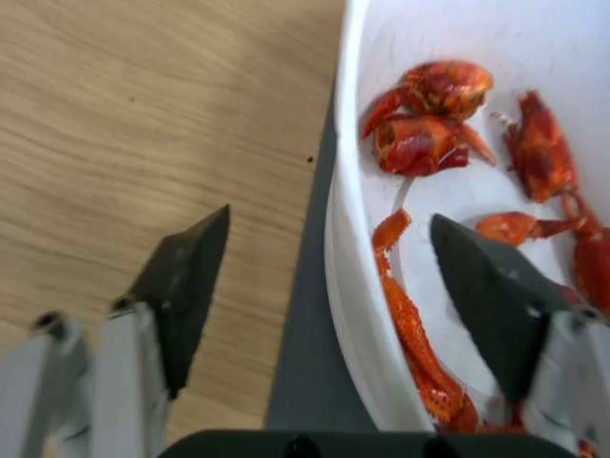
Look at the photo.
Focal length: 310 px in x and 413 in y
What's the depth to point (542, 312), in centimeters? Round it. 8 centimetres
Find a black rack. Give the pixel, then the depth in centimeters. Not in view
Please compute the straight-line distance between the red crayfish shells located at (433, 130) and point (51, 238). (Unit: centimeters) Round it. 20 centimetres
